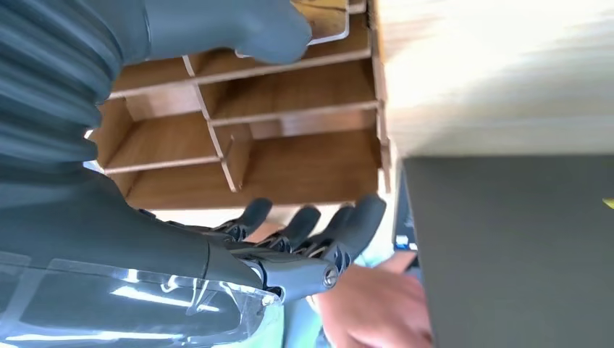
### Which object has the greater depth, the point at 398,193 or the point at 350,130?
the point at 398,193

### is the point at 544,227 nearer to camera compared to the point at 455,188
yes

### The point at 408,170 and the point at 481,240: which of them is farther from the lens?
the point at 408,170

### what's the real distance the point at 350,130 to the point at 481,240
~13.0 centimetres

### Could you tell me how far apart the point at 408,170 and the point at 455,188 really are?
~5.5 centimetres

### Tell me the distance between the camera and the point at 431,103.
~30.3 centimetres

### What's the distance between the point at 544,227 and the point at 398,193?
~19.7 centimetres

